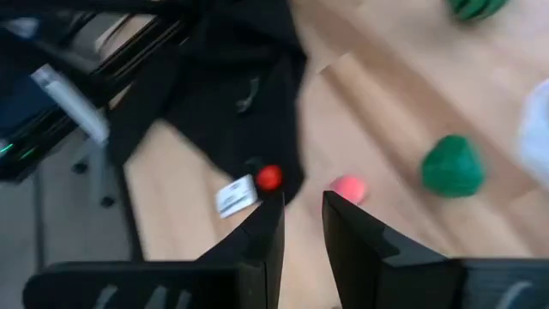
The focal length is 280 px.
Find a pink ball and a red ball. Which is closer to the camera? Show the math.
Pink ball: pixel (349, 186), depth ~ 26.8 cm
Red ball: pixel (269, 177), depth ~ 31.1 cm
Depths: 26.8 < 31.1
Closer: pink ball
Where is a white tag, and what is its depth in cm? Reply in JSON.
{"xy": [233, 196], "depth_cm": 34.0}
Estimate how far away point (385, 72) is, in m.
0.318
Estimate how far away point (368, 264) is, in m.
0.063
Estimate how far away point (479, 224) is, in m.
0.241
